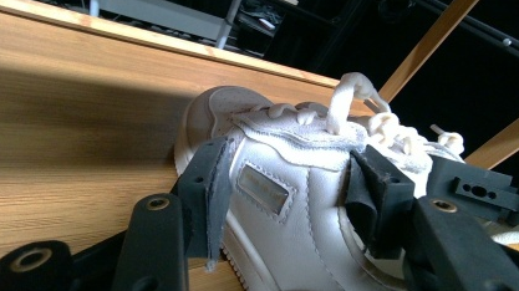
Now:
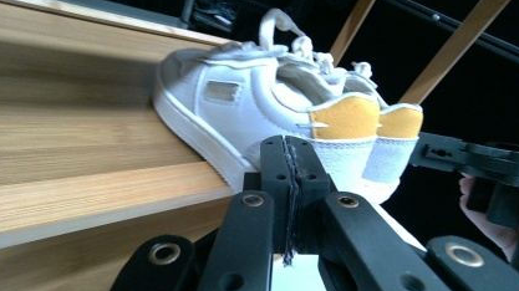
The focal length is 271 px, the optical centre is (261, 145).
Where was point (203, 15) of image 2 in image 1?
[248, 17]
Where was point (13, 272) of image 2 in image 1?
out of view
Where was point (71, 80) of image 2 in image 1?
[80, 124]
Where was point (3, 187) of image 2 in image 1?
out of view
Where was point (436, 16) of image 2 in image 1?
[507, 41]
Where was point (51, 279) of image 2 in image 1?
out of view
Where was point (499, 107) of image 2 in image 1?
out of view
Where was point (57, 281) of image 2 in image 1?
out of view
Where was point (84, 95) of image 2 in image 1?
[90, 147]
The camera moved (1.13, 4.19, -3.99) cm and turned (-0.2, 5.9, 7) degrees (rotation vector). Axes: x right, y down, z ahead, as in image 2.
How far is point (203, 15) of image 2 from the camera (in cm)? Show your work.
Match in image 1: (248, 17)
Lens distortion: small
Corrected for the turn = (248, 17) rotated by (0.2, -5.9, -7) degrees = (204, 18)
Shift in y = 18 - 15 = 3 px, too small to triangulate
Estimated depth ≈ 180.5 cm
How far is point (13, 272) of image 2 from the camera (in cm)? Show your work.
Match in image 1: out of view, so can't triangulate
Estimated depth ≈ 22.9 cm
